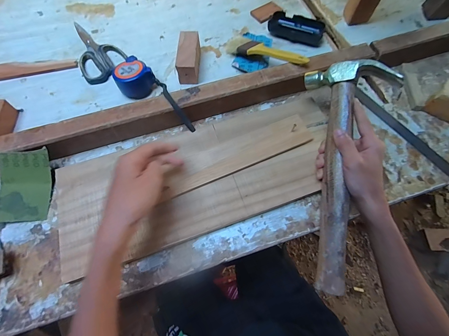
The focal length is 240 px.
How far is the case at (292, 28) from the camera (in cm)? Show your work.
Edges: (268, 21), (322, 36)
Real span across the view ≈ 11.8 cm
Apparent span = √((322 - 268)² + (36 - 21)²) = 56 px
Depth = focal length × real span / apparent span = 240 × 11.8 / 56 = 50.6 cm
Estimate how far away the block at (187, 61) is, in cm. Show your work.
Edges: (190, 31), (185, 84)
Real span across the view ≈ 10.1 cm
Apparent span = √((190 - 185)² + (84 - 31)²) = 53 px
Depth = focal length × real span / apparent span = 240 × 10.1 / 53 = 45.7 cm
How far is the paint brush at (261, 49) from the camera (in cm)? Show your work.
Edges: (225, 44), (309, 58)
Real span across the view ≈ 15.7 cm
Apparent span = √((309 - 225)² + (58 - 44)²) = 85 px
Depth = focal length × real span / apparent span = 240 × 15.7 / 85 = 44.3 cm
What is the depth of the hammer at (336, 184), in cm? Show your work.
Edges: (382, 62), (318, 290)
Real span across the view ≈ 31.9 cm
Apparent span = √((382 - 318)² + (290 - 62)²) = 237 px
Depth = focal length × real span / apparent span = 240 × 31.9 / 237 = 32.3 cm
